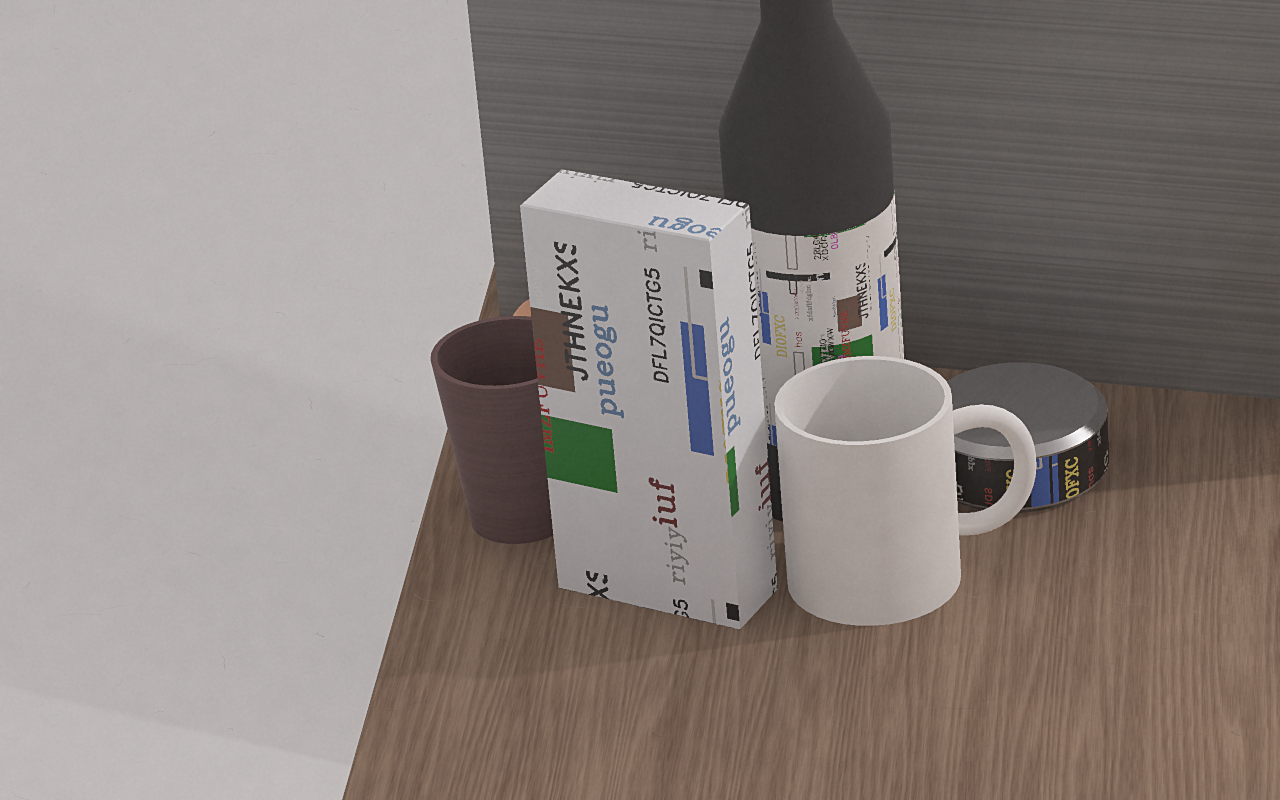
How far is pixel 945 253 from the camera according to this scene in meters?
2.261

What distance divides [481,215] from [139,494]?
0.499 meters

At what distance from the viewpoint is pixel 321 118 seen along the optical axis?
426.3cm

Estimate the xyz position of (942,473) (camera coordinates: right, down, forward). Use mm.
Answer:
(132, 32, 2083)

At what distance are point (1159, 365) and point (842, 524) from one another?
24.7cm

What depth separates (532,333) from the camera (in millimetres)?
2187

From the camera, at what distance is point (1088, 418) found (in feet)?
7.130

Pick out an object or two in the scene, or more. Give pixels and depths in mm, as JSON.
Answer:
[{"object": "box", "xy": [651, 396], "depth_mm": 2067}, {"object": "cup", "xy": [496, 426], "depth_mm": 2145}]

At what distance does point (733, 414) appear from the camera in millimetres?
2060

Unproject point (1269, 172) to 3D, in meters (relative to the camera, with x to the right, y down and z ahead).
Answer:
(0.287, -0.104, 2.186)

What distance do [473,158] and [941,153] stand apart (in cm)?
195.9

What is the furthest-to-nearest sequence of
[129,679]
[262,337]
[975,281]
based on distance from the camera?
1. [262,337]
2. [129,679]
3. [975,281]

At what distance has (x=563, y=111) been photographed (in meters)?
2.289

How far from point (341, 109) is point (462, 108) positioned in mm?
110

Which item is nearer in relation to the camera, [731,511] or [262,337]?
[731,511]

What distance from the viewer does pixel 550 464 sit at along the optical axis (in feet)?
6.937

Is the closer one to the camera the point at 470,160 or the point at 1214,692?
the point at 1214,692

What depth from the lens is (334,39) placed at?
4.404 meters
